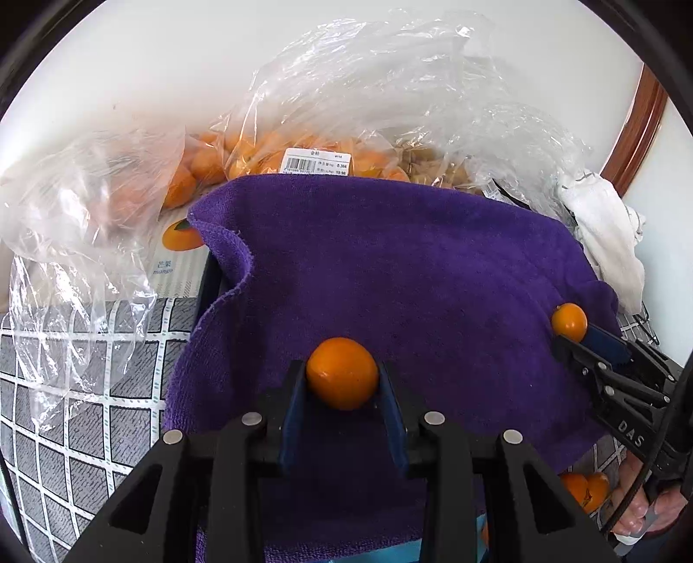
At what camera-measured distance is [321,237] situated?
0.176 m

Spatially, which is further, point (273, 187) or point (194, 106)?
point (194, 106)

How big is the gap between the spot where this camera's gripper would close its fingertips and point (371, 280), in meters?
0.062

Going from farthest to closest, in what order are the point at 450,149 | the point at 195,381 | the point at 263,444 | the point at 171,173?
the point at 450,149 > the point at 171,173 > the point at 195,381 > the point at 263,444

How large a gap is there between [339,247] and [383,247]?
3.2 cm

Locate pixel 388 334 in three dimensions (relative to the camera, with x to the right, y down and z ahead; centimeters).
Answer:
(2.6, 1.9, 14.8)

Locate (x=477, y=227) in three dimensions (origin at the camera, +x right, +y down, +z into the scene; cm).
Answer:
(11.7, -6.4, 20.3)

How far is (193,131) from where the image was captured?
0.620ft

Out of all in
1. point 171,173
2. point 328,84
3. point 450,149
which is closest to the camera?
point 171,173

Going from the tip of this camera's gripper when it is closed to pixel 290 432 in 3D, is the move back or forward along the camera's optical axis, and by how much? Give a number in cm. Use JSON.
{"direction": "back", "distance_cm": 5.6}

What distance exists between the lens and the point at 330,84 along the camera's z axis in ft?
0.609

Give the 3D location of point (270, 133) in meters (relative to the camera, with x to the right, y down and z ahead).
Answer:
(-0.064, -0.147, 0.194)

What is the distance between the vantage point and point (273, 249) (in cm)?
16.2

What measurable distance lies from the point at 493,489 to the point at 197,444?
0.296 ft

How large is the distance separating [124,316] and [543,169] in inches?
18.30

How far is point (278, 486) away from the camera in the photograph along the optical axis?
0.096m

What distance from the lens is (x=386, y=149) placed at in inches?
8.57

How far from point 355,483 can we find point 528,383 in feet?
0.423

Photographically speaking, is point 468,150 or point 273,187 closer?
point 273,187

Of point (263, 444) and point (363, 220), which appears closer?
point (263, 444)

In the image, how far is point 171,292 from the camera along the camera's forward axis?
5.69 inches

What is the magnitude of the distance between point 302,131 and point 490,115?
0.690 ft

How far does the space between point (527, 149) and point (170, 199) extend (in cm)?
39.4

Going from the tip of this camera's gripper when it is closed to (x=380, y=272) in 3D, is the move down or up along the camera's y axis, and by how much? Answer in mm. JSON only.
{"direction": "up", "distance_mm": 53}

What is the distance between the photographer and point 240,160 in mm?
195

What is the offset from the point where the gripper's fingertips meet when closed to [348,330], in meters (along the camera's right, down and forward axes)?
(0.003, -0.019, 0.015)

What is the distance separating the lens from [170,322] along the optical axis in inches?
5.10
